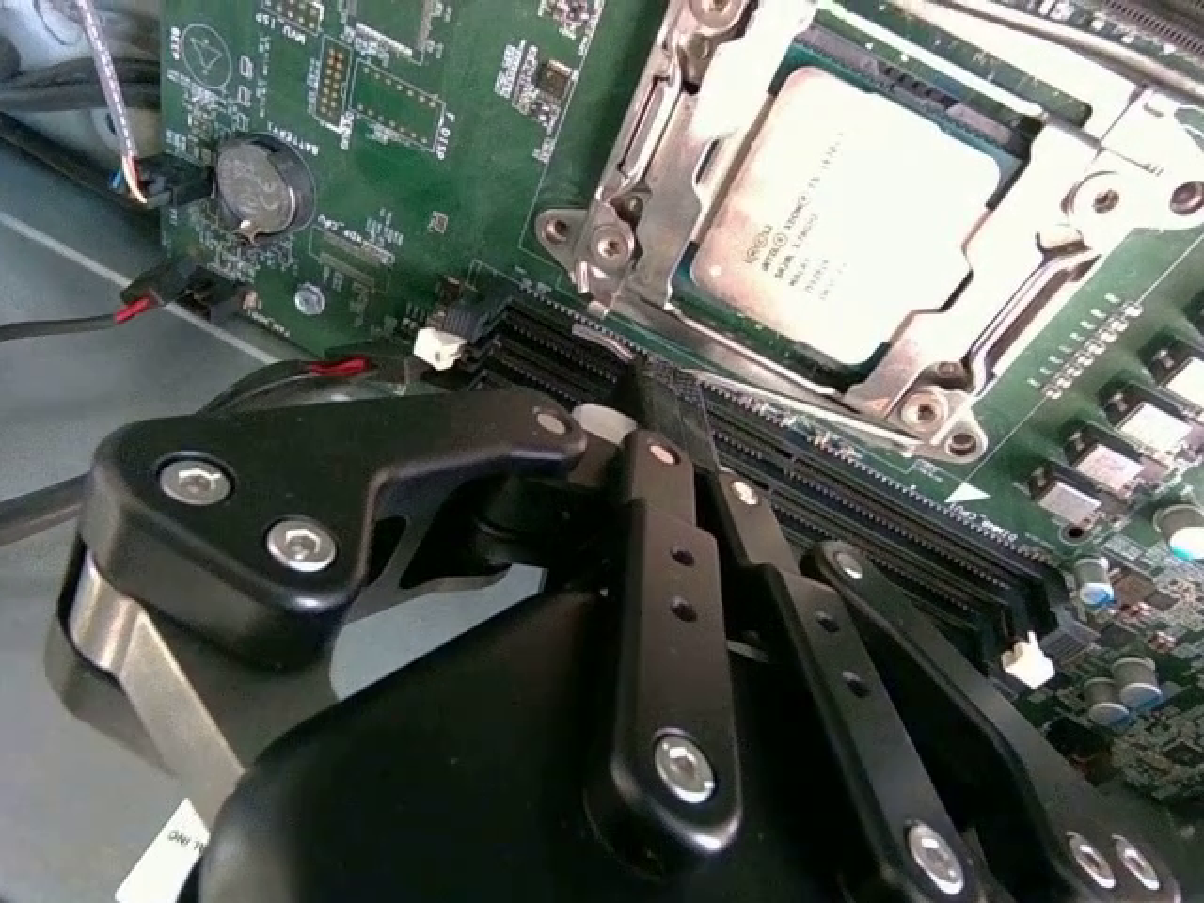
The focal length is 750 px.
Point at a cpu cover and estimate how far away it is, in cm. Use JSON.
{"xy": [649, 140], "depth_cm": 13.2}
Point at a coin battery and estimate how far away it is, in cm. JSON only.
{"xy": [260, 183], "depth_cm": 16.3}
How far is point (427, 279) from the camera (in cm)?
17.0
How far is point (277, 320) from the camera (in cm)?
19.1
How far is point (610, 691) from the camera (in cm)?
7.1
